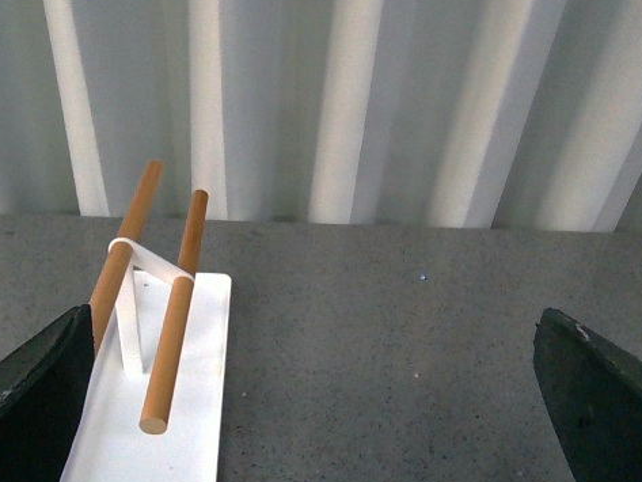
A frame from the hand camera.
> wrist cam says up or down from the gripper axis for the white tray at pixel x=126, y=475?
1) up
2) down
2
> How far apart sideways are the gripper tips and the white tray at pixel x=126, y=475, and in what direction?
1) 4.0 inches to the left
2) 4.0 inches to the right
1
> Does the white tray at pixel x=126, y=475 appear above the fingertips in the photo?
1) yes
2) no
2
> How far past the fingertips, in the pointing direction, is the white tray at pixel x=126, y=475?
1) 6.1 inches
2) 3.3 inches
1
